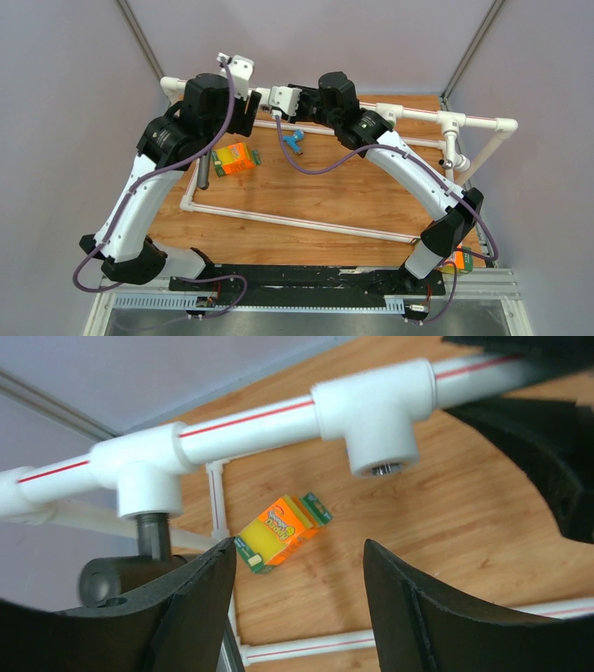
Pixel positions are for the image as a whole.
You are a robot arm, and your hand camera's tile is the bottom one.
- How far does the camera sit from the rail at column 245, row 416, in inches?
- About 7.0 in.
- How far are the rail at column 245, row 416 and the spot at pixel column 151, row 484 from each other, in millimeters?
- About 72 mm.
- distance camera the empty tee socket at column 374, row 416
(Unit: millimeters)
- About 160 mm.
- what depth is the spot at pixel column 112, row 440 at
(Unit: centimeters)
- About 19.3 cm.
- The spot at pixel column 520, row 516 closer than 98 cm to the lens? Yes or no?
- Yes.
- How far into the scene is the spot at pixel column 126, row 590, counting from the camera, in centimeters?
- About 15.4 cm.
